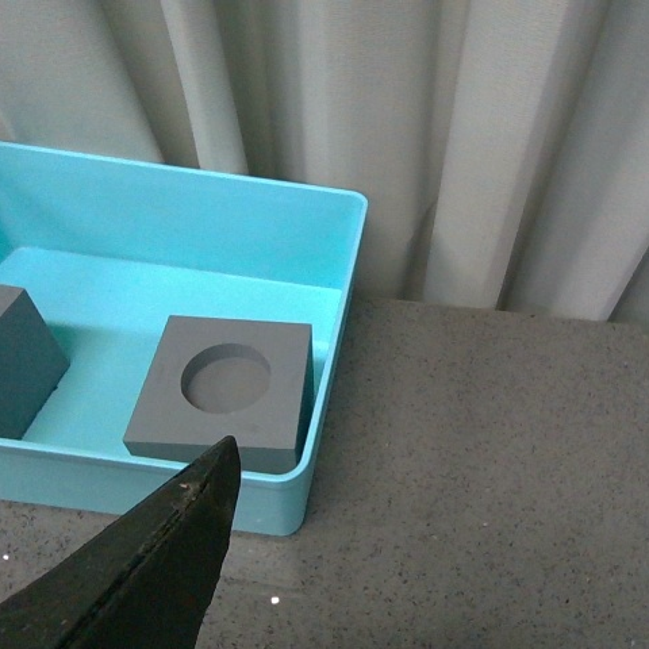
[request] Tell me the along-axis distance from the gripper's tips to the square-recess cube at pixel (19, 361).
[reply] It's 211 mm.
[request] Would a move to the left bring the gripper in line with the square-recess cube at pixel (19, 361)? (Y/N)
[reply] Y
